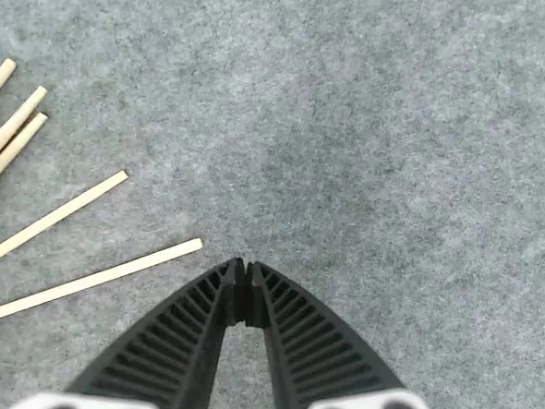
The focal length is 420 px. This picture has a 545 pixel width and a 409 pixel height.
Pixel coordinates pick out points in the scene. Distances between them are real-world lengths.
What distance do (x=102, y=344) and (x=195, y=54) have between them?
0.490 feet

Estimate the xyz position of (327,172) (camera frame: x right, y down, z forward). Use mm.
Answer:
(26, -15, 201)

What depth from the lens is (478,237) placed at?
0.630 ft

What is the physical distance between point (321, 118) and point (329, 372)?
0.14 meters

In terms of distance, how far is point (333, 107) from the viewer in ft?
0.67

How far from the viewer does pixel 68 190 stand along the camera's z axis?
0.21 metres

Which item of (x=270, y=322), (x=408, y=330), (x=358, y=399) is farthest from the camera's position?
(x=408, y=330)

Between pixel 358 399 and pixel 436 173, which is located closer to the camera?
pixel 358 399

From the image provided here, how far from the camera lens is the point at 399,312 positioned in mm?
190

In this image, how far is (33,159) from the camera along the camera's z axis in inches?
8.27

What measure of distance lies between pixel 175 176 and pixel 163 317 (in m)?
0.11

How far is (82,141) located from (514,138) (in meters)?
0.21

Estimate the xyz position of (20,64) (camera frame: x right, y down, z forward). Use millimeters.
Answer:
(-132, -74, 217)

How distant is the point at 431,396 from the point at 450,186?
93mm

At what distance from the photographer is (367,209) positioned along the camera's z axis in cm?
19.8

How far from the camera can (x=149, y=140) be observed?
0.683 ft

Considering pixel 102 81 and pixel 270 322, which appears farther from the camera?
pixel 102 81

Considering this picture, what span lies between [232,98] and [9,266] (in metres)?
0.14

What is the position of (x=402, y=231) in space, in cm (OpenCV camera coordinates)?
(6.0, 1.2, 19.5)

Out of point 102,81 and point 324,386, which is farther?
point 102,81

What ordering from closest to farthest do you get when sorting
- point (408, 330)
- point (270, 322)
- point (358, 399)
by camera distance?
point (358, 399) → point (270, 322) → point (408, 330)

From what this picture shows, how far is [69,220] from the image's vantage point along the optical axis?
0.674 feet

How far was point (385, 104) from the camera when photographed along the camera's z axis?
203 mm
